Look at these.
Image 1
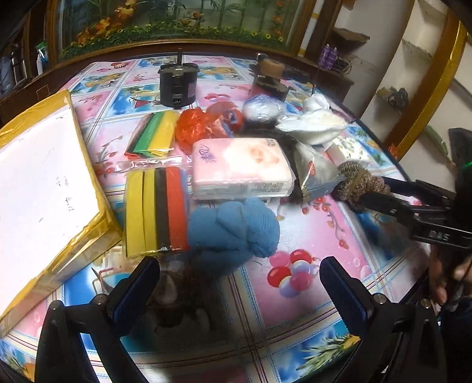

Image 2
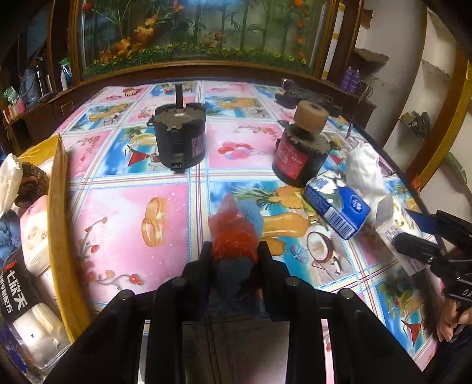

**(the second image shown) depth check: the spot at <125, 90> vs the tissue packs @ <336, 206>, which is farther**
the spot at <125, 90>

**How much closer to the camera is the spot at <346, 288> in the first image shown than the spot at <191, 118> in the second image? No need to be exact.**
4 inches

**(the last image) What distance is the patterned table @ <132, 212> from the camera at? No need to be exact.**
6 inches

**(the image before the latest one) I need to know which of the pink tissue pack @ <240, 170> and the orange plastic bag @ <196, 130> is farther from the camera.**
the orange plastic bag

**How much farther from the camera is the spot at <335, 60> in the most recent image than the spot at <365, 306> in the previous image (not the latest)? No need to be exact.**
38 inches

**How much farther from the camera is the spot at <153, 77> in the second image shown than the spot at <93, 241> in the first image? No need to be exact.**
32 inches

